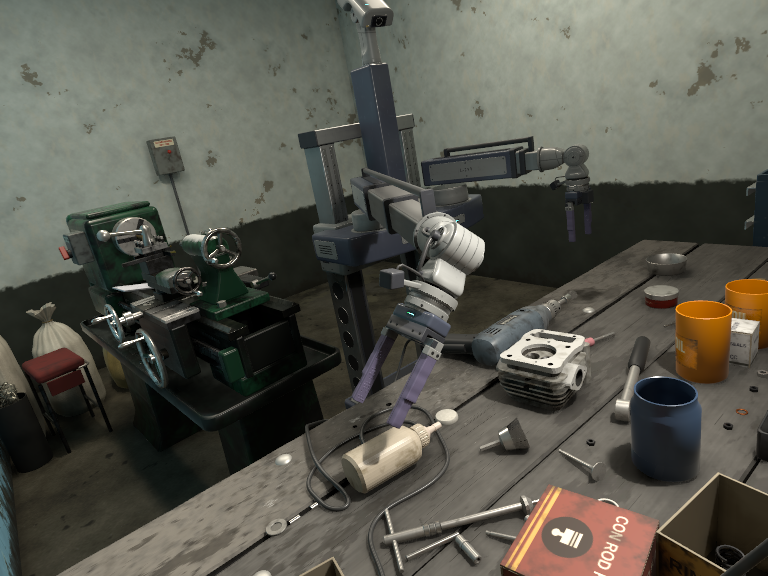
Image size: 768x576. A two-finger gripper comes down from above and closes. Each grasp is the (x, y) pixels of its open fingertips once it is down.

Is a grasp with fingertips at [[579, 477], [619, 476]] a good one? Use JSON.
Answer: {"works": false, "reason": "blocked"}

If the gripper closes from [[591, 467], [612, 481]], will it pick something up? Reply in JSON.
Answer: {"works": true}

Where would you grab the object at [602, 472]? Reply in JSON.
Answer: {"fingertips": [[587, 467], [611, 483]]}

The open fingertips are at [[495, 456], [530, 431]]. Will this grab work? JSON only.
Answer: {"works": true}

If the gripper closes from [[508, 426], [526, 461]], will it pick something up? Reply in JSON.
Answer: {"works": true}

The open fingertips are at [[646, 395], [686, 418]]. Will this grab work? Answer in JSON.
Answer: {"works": false, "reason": "finger_hits_object"}

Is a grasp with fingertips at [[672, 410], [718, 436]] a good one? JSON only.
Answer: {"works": true}

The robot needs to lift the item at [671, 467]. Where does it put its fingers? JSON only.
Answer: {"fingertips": [[623, 416], [709, 427]]}

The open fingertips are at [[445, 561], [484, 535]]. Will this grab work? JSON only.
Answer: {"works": true}

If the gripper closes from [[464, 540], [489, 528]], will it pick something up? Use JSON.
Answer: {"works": false, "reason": "finger_hits_object"}

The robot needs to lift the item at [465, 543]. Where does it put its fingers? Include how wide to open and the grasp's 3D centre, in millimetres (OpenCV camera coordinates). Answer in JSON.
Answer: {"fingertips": [[456, 558], [480, 544]], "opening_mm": 33, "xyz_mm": [92, 288, 540]}

